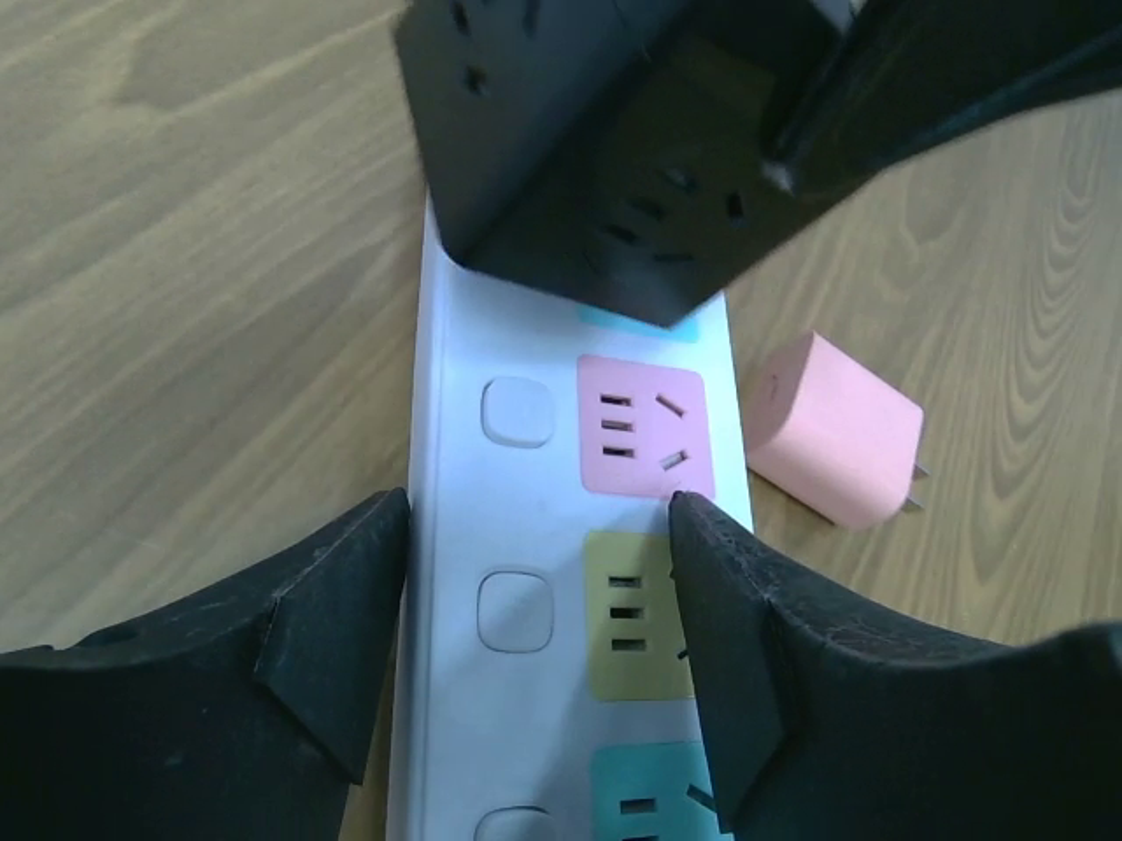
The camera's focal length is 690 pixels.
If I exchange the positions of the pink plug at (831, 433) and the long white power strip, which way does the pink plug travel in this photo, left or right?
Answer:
left
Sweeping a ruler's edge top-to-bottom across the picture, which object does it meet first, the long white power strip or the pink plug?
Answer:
the pink plug
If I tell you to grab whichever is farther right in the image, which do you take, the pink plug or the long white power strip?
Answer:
the pink plug
